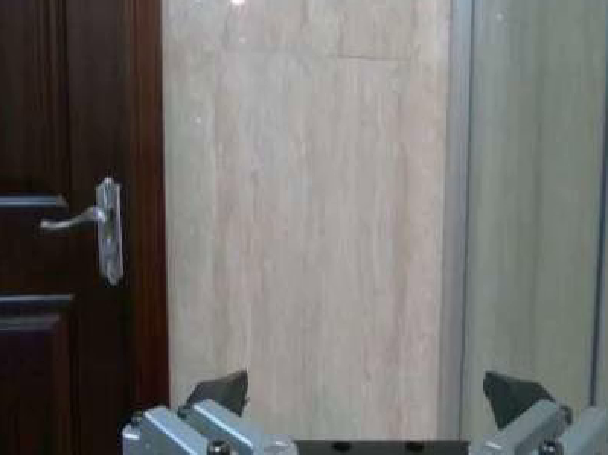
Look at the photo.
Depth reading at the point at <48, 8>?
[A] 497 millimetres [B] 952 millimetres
B
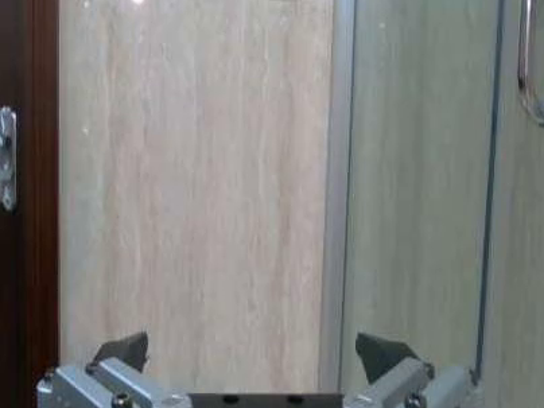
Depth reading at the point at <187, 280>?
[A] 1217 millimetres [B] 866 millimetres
B
